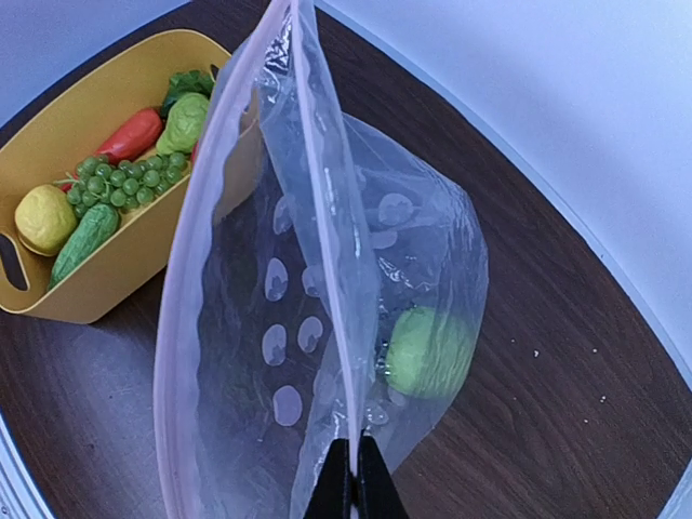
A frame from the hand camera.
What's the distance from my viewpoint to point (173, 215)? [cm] 27.7 centimetres
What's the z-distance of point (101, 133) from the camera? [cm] 35.2 centimetres
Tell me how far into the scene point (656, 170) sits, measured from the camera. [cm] 28.9 centimetres
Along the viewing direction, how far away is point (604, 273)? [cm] 38.8 centimetres
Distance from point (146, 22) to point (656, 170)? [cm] 80.2 centimetres
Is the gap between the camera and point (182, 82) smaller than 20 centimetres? nope
